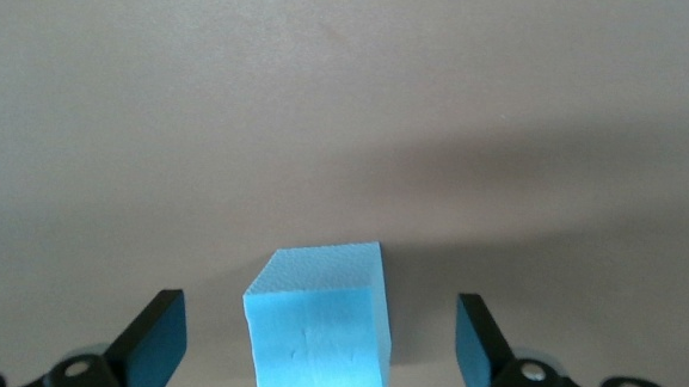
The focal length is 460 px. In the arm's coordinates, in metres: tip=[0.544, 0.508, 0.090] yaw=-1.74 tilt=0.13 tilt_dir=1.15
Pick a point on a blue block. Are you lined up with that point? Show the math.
Blue block: at (319, 330)
Going straight down, the gripper lands at: (355, 228)
Error right in the picture ≈ -0.009 m
Error up in the picture ≈ -0.027 m
Picture right, in the arm's axes = (cos(yaw), sin(yaw)) = (cos(-1.74), sin(-1.74)) = (-0.168, -0.986)
Picture up, in the arm's axes = (-sin(yaw), cos(yaw)) = (0.986, -0.168)
Move = error right × picture right + error up × picture up = -0.009 × (-0.168, -0.986) + (-0.027) × (0.986, -0.168) = (-0.025, 0.013) m
Goal = tip + move = (0.544, 0.508) + (-0.025, 0.013) = (0.519, 0.521) m
Distance to move = √((-0.025)² + 0.013²) = 0.028 m
Lined up (within 0.02 m)? 0.028 ≥ 0.02, so no
